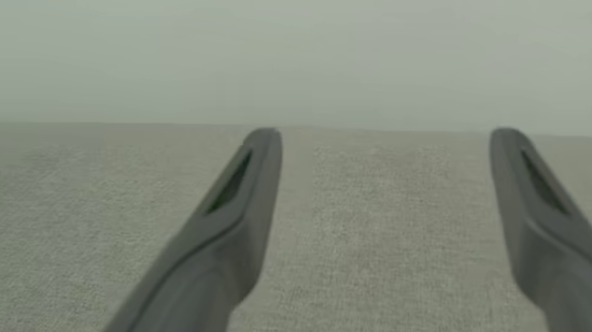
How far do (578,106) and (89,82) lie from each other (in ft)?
2.249

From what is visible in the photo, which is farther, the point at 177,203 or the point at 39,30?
the point at 39,30

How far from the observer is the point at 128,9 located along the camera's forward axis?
734 mm

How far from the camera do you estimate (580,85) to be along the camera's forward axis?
59.9 centimetres

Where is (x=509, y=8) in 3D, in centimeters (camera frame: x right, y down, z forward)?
(25.1, -18.7, 58.0)

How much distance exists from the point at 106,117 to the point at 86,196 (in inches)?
17.33

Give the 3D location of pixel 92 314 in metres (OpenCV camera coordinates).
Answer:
(-0.110, 0.080, 0.315)

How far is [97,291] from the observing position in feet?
1.082

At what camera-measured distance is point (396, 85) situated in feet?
2.200

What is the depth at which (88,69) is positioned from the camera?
0.804 metres

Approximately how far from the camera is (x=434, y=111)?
0.674 metres

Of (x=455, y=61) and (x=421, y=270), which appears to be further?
(x=455, y=61)

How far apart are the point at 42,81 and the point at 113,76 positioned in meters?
0.125

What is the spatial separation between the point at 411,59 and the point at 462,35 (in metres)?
0.070

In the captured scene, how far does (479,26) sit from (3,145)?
20.61 inches

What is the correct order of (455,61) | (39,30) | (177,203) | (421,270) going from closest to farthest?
(421,270), (177,203), (455,61), (39,30)

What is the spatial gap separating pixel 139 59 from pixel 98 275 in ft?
1.604

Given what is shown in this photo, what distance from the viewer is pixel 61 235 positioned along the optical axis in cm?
38.3

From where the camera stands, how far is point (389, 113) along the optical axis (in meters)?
0.695

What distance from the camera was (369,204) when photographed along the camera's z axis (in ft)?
1.223

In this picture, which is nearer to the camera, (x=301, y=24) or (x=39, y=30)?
(x=301, y=24)

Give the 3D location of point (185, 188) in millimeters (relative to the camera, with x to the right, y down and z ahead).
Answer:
(-82, 16, 422)

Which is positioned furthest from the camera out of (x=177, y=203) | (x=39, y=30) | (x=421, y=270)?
(x=39, y=30)
